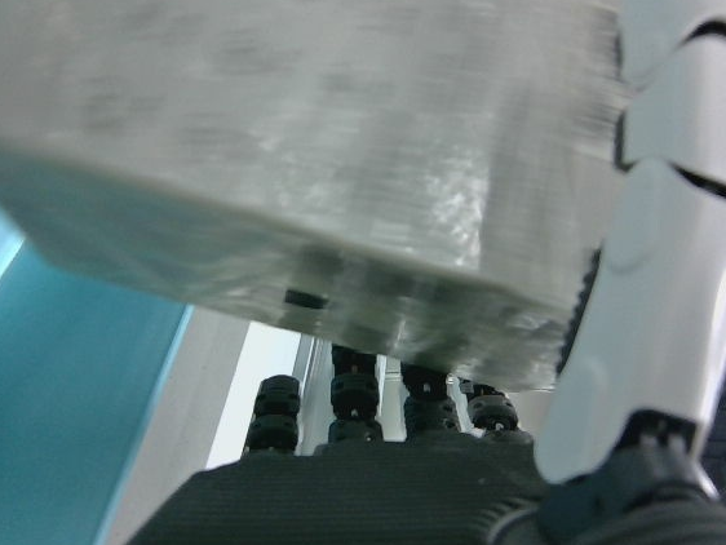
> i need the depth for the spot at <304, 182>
0.116 meters
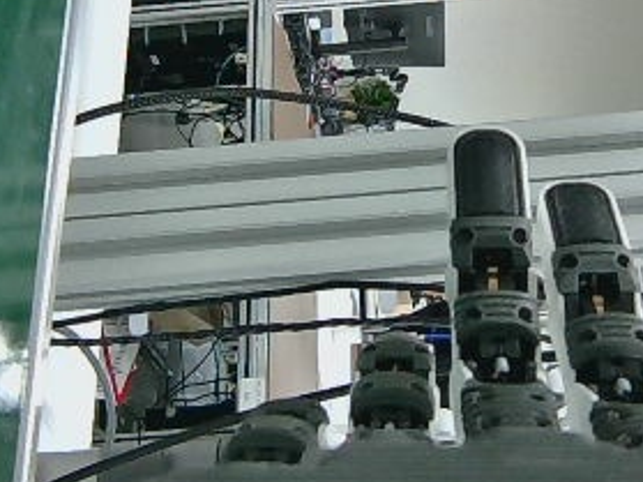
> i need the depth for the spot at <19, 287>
0.282 meters
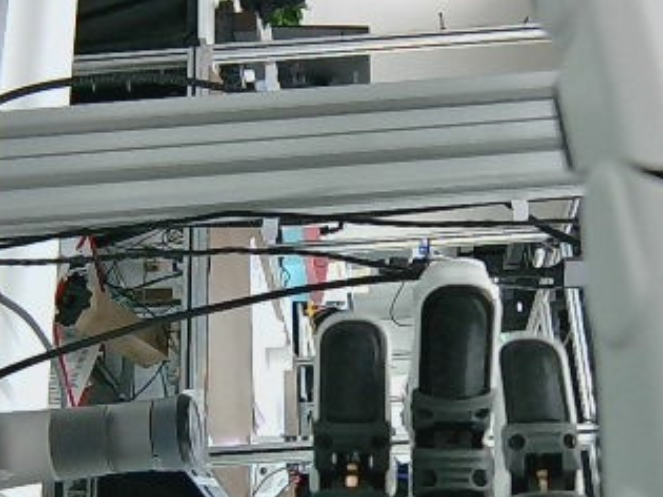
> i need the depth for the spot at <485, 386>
0.210 meters
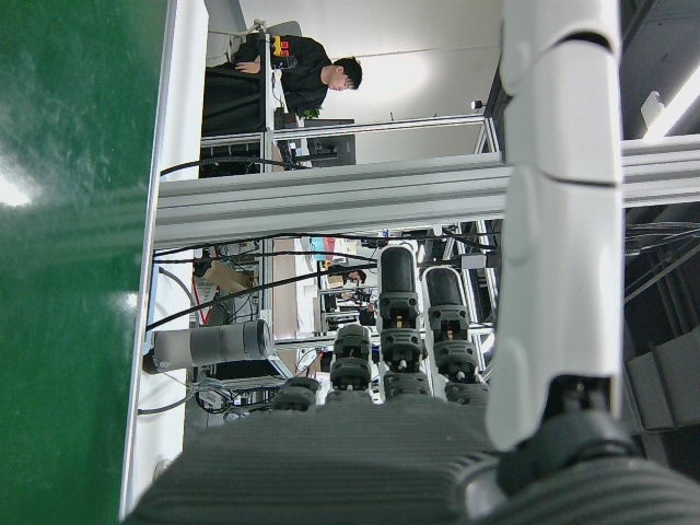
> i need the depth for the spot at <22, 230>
0.197 meters
